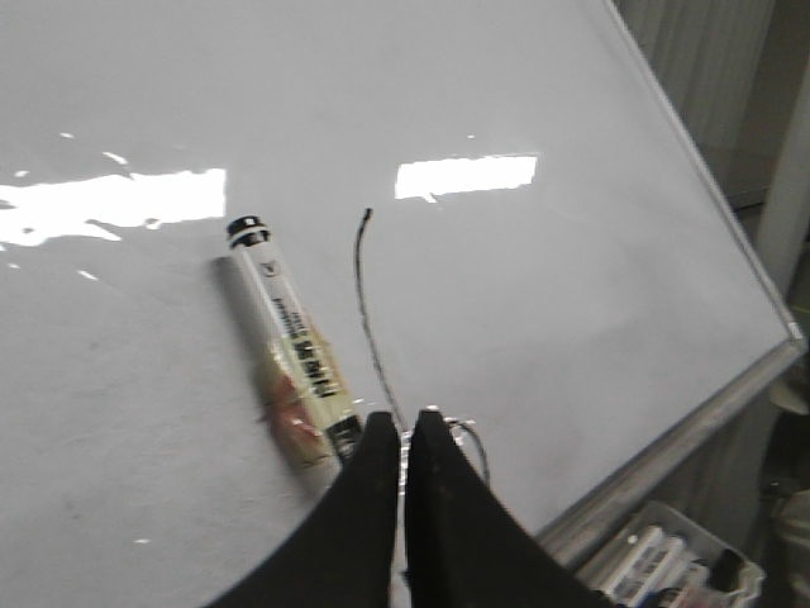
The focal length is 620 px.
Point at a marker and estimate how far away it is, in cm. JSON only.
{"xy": [310, 380], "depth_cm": 21.0}
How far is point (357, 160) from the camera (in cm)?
30.5
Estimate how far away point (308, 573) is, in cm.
6.6
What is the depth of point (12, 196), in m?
0.201
